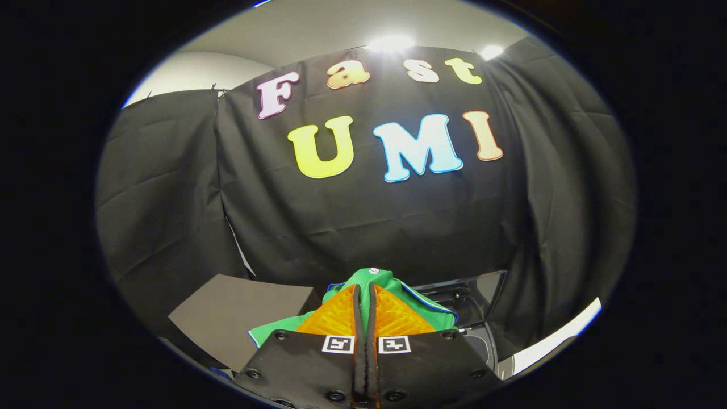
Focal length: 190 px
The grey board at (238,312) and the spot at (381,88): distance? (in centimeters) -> Roughly 113.7 cm in a straight line.
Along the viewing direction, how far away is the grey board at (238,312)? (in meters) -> That's 0.263 m.
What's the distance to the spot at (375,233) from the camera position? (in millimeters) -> That's 882 mm.
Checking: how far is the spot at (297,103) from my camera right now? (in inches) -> 31.2 in, roughly.
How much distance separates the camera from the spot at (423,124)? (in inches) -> 29.5 in.
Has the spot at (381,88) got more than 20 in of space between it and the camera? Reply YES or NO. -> YES
